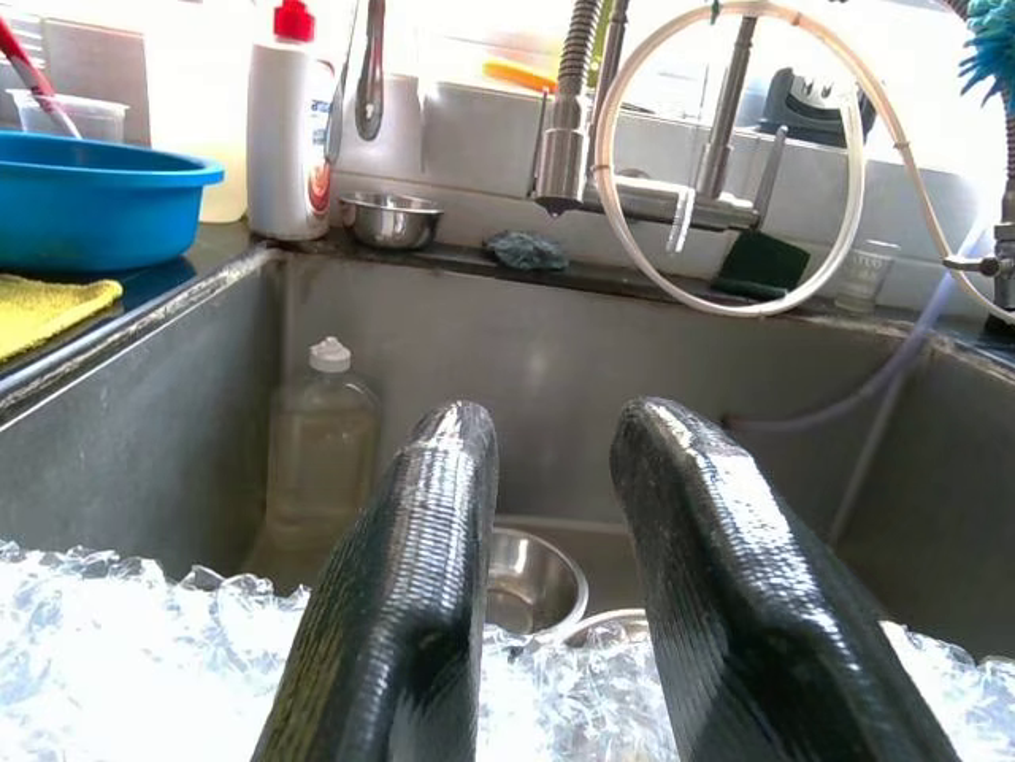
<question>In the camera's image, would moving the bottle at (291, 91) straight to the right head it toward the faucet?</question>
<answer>yes</answer>
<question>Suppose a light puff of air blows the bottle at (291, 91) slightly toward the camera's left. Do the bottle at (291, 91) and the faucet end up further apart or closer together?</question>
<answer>further apart</answer>
